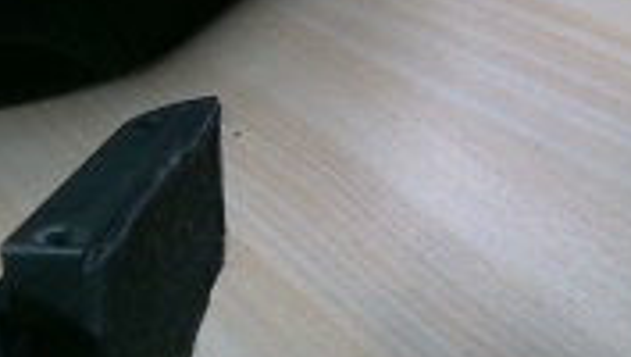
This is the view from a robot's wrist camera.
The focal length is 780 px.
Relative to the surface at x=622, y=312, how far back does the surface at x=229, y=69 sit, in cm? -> 5.7
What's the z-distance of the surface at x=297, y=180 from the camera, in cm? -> 17.9
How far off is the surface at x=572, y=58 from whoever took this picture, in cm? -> 17.6
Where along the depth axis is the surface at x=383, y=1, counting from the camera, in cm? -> 20.0
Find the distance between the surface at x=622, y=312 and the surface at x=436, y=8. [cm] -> 9.0
